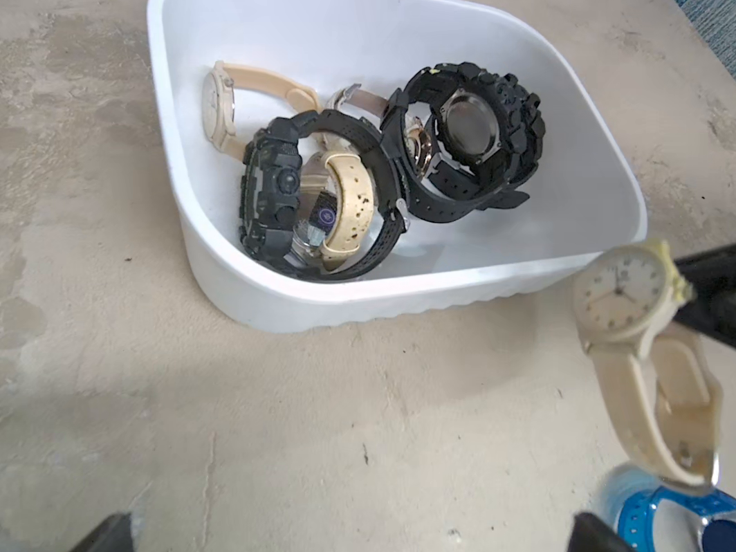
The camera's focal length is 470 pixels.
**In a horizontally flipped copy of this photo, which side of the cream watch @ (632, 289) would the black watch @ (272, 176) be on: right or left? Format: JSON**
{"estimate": "right"}

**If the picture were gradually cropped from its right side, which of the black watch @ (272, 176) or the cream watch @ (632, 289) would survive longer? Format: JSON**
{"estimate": "the black watch"}

